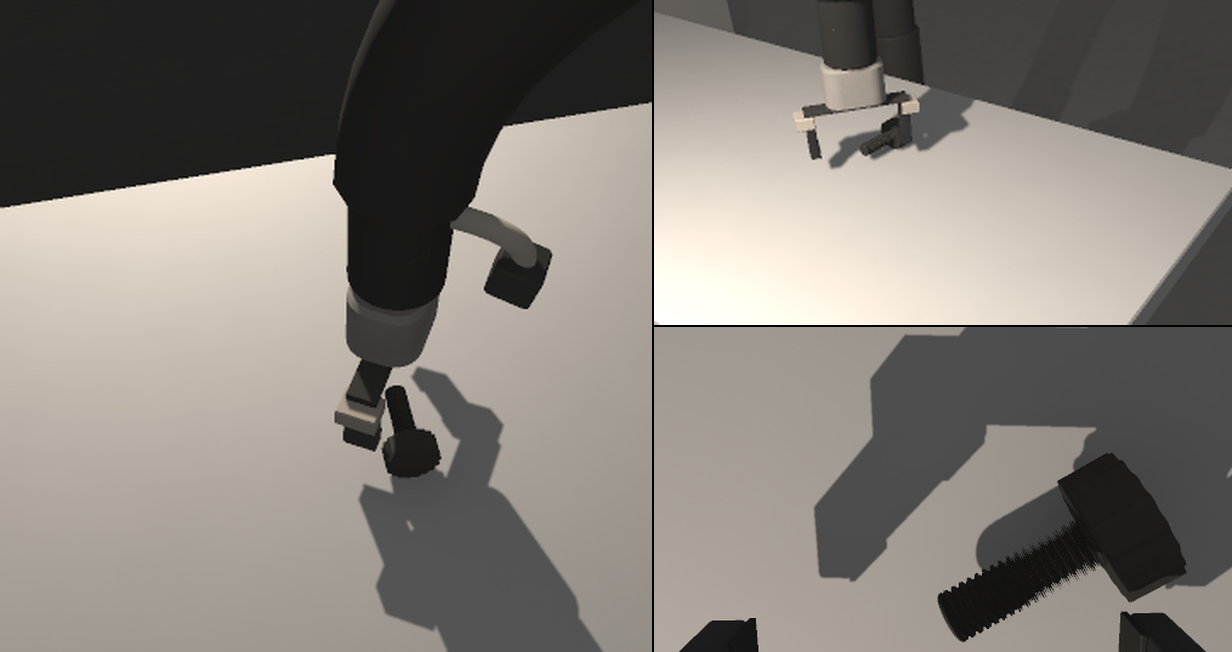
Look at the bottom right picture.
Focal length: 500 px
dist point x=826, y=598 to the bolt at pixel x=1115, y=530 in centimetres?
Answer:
approximately 9.5 cm
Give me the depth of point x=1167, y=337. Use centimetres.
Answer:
approximately 14.6 cm
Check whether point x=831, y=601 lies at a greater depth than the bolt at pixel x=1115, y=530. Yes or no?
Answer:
yes
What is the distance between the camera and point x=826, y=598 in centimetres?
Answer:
approximately 16.4 cm
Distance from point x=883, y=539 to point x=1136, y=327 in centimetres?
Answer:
approximately 9.9 cm
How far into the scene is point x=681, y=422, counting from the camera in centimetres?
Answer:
approximately 15.4 cm
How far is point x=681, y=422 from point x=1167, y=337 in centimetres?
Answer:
approximately 14.8 cm
